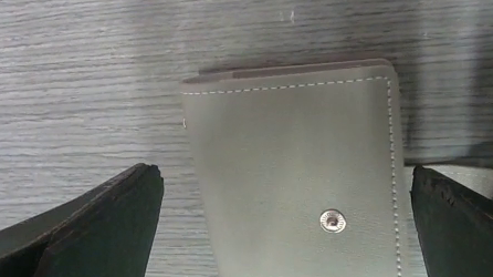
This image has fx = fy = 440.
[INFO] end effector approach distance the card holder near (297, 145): 0.006m.
